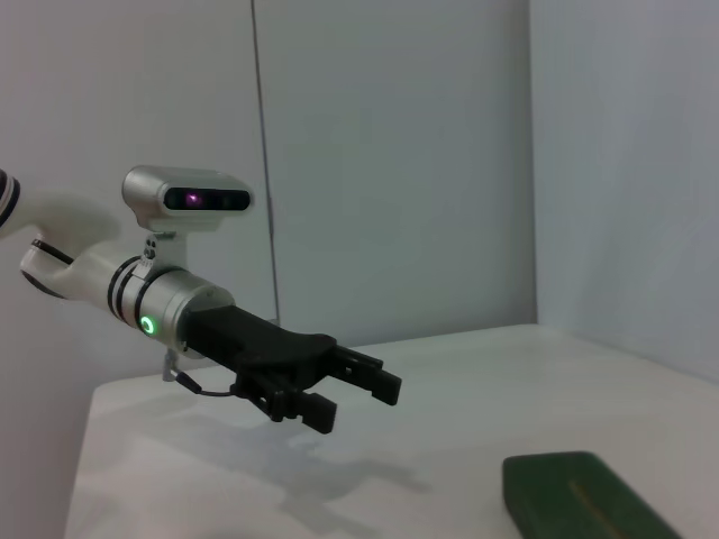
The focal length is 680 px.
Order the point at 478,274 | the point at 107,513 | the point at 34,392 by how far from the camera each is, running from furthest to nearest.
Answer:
the point at 478,274 > the point at 34,392 > the point at 107,513

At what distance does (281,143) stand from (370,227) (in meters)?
0.161

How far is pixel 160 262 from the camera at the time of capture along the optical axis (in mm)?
528

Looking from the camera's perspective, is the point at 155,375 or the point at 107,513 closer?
the point at 107,513

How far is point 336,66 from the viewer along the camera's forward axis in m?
0.846

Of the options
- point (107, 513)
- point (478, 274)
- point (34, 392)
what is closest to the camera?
point (107, 513)

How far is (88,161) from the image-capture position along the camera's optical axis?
0.761m

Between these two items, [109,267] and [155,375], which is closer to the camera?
[109,267]

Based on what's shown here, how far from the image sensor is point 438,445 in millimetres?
596

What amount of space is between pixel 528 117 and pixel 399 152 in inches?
8.10

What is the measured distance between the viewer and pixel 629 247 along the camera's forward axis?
2.663 ft

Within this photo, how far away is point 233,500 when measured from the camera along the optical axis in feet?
1.652

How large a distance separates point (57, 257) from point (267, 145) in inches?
13.15

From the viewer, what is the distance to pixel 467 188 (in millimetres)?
948

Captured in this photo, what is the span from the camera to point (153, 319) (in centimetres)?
50.3

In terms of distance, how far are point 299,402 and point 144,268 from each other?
0.180 m

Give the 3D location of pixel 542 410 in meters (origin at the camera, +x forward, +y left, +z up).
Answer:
(0.675, -0.173, -0.137)

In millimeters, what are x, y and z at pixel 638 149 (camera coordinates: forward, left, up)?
(777, -307, 138)

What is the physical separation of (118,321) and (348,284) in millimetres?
289

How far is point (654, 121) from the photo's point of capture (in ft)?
2.457

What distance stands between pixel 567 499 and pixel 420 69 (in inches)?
23.63

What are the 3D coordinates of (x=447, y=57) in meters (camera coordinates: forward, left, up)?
(0.900, -0.106, 0.282)

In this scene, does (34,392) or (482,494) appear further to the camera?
(34,392)
